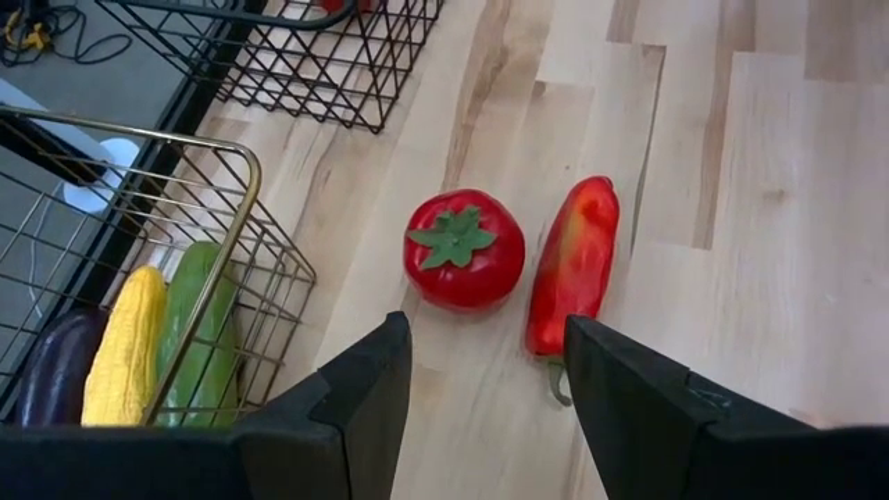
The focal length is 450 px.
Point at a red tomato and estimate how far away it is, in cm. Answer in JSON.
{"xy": [464, 250], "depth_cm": 22.6}
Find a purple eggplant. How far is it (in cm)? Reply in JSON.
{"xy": [54, 368], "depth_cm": 27.3}
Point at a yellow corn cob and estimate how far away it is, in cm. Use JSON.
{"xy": [127, 347], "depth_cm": 27.2}
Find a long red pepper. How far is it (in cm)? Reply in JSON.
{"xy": [575, 260], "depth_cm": 24.5}
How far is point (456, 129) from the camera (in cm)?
33.3
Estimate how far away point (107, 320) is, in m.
0.297
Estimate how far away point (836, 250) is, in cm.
25.4
